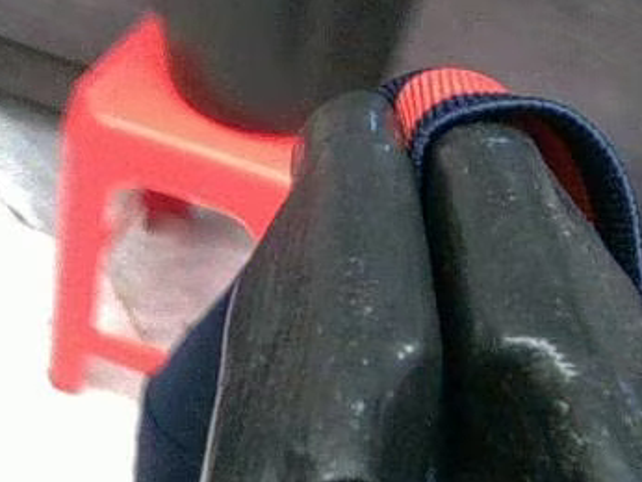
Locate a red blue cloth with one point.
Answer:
(453, 88)

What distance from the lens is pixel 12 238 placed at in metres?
1.099

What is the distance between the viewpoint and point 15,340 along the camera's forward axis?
3.245ft

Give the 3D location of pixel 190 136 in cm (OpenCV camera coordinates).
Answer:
(-11.5, -9.3, 65.3)

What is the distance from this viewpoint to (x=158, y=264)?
42.87 inches

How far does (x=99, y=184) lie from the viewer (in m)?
0.697

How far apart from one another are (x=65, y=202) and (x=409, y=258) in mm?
714

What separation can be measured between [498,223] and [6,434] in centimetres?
95.7

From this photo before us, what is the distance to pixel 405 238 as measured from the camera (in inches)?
2.47

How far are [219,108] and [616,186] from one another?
1.947ft

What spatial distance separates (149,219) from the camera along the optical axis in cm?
113.3

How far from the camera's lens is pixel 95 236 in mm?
746

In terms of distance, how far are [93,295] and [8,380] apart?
23.9 centimetres

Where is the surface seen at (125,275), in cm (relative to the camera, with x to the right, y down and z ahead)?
(-27.8, 4.7, 107.1)

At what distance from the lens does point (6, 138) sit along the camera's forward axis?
123.5 cm
